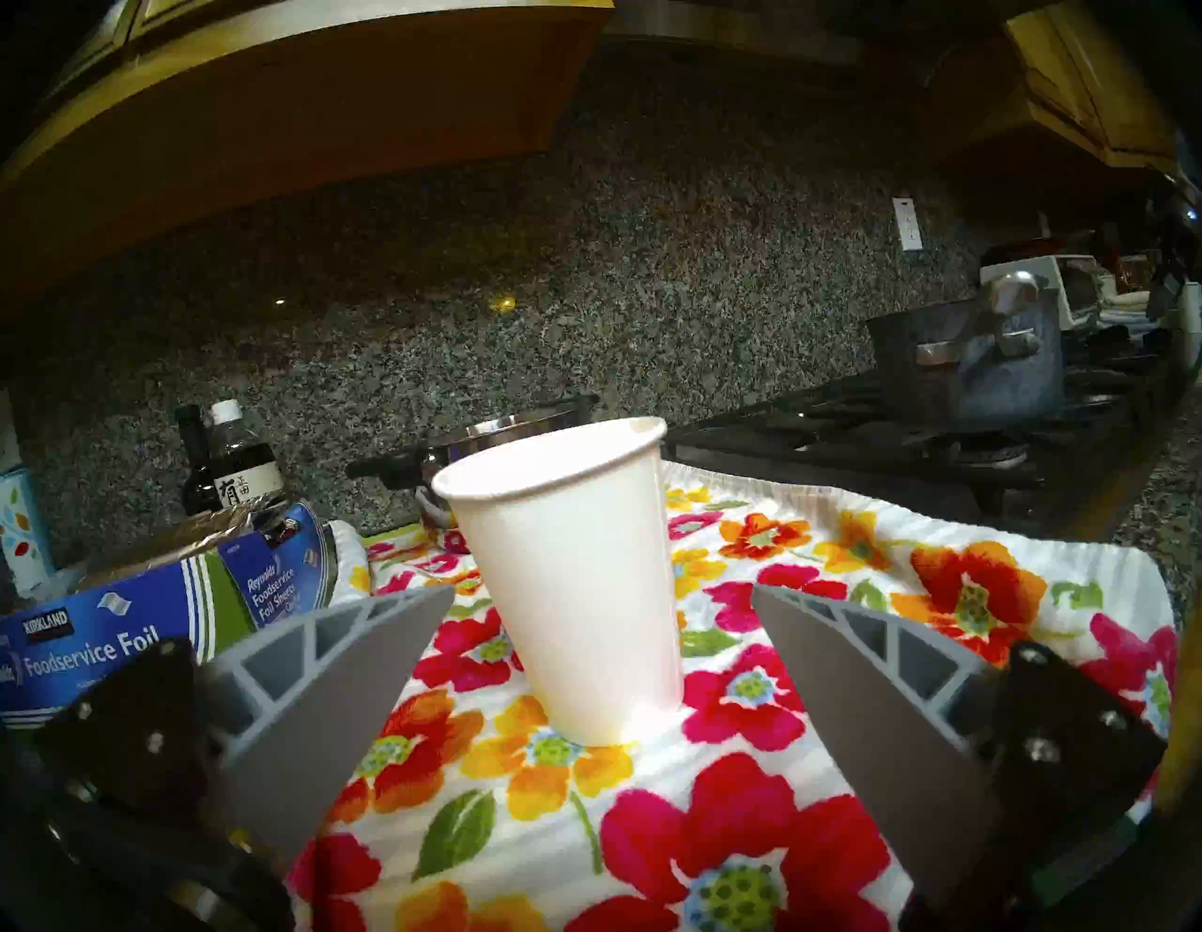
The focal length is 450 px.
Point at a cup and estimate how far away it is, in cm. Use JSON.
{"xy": [561, 516], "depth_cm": 13.0}
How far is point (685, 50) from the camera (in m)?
0.62
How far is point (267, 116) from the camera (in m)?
0.35
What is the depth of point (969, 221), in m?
0.94
